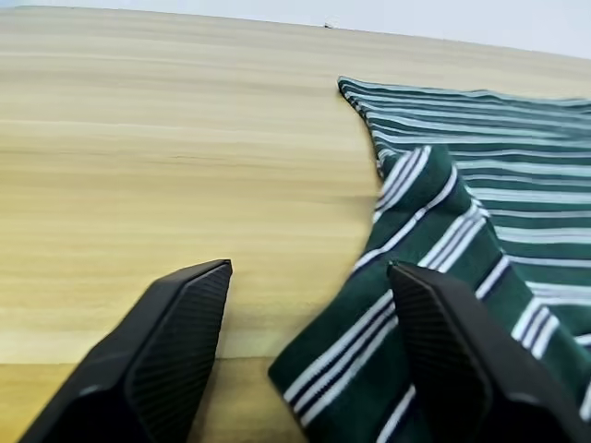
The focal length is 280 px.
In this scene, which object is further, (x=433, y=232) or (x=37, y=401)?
(x=433, y=232)

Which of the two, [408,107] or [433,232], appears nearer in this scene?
[433,232]

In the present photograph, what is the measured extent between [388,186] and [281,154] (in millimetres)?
77

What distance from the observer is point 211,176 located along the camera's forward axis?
15.6cm

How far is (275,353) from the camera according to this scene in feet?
0.296

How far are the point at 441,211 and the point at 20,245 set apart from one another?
17.7 cm

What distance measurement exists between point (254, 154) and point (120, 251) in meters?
0.100

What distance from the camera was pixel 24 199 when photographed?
0.126 meters

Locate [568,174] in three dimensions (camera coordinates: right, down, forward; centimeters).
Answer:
(18.3, -4.4, 18.9)

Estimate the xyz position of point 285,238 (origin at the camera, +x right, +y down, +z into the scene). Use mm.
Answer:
(-7, -1, 126)

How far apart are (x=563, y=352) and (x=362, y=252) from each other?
75 millimetres

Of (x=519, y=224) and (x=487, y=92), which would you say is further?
(x=487, y=92)

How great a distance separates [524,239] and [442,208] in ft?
0.142

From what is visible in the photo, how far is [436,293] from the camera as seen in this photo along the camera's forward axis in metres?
0.067

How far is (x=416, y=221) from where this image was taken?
0.438ft

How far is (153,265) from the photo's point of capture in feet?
0.354

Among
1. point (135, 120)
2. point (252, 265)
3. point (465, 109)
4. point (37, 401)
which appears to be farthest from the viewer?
point (465, 109)

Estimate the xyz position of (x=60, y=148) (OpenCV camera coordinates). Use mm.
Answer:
(-137, -52, 159)

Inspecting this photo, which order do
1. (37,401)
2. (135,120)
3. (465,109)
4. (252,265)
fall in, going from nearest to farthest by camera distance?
(37,401), (252,265), (135,120), (465,109)

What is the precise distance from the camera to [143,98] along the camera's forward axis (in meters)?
0.223

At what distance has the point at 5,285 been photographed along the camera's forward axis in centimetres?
9.5

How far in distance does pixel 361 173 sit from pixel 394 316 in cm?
10.4

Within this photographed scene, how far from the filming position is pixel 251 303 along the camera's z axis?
0.101 m
